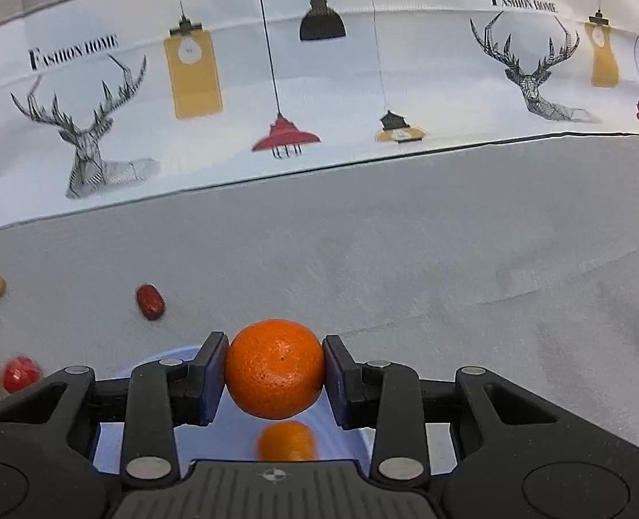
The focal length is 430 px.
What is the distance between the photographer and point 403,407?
0.080 meters

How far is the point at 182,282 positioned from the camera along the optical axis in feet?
1.186

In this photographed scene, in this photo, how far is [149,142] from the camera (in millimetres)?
498

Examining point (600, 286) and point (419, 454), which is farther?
point (600, 286)

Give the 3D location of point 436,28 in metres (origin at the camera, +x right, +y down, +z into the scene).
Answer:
(0.161, -0.300, 0.491)

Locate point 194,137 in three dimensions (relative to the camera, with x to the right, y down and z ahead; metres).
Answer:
(-0.154, -0.152, 0.502)

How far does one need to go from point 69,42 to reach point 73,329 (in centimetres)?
38.0

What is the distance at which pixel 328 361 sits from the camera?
125 millimetres

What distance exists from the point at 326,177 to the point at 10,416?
0.411 metres

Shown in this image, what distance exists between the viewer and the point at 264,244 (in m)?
0.390

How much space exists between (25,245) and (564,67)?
2.521 ft

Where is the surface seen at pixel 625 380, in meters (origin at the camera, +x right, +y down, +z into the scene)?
(0.239, 0.095, 0.260)

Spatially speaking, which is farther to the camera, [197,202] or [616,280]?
[197,202]

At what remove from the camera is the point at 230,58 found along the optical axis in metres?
0.486

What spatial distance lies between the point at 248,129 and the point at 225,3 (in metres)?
0.166

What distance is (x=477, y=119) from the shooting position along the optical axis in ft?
1.693

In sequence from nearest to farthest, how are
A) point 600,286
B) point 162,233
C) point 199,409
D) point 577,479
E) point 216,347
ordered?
point 577,479 → point 199,409 → point 216,347 → point 600,286 → point 162,233

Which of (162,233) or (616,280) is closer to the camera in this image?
(616,280)

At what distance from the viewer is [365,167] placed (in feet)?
1.505

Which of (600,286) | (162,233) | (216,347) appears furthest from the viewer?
(162,233)

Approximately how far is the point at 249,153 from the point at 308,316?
243 mm

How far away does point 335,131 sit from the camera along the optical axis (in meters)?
0.508

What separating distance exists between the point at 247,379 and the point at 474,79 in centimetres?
55.3
